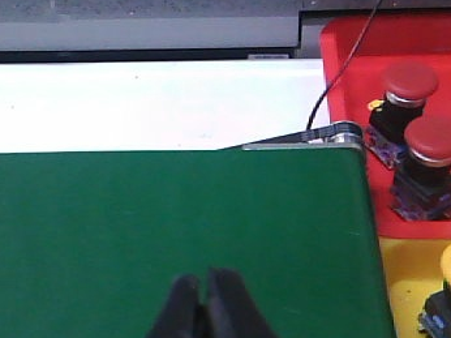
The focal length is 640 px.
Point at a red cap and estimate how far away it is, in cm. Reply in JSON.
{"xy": [409, 78], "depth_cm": 44.0}
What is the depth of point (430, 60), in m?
0.573
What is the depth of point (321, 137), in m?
0.422
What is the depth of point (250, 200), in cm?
38.5
